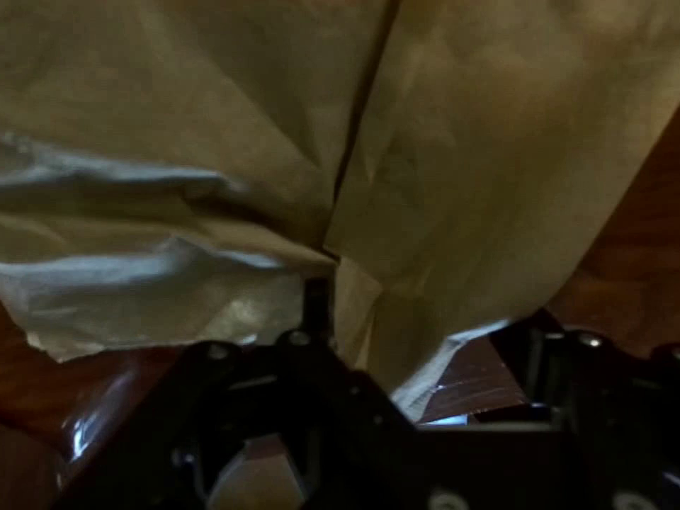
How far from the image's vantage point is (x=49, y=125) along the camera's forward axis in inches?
5.02

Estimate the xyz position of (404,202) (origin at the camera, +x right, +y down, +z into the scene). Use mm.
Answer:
(19, -16, 157)

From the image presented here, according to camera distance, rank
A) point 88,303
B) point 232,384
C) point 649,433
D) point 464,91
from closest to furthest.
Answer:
point 649,433
point 232,384
point 464,91
point 88,303

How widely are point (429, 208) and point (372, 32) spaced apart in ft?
0.175

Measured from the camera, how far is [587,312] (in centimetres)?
25.5

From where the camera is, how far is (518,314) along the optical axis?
0.153m

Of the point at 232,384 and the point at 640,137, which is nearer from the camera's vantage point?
the point at 232,384

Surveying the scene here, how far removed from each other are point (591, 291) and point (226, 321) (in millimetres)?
167

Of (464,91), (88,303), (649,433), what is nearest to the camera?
(649,433)

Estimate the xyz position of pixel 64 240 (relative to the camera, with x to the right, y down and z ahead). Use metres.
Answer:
(-0.079, -0.004, 0.145)

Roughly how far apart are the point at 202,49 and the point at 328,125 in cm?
3.8

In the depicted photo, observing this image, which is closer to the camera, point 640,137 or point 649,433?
point 649,433

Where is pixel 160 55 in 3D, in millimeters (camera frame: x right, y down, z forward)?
(-44, -49, 125)

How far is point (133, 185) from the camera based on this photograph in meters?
0.142

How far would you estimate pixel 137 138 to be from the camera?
0.133 metres

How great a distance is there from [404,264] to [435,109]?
0.049 metres

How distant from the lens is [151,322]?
176 mm

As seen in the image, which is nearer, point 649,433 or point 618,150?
point 649,433

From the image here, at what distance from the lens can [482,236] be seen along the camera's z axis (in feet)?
0.503

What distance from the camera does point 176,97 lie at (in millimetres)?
132

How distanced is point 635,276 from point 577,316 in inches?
1.25

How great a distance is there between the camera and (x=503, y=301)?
5.96 inches

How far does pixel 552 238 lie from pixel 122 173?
0.391 ft
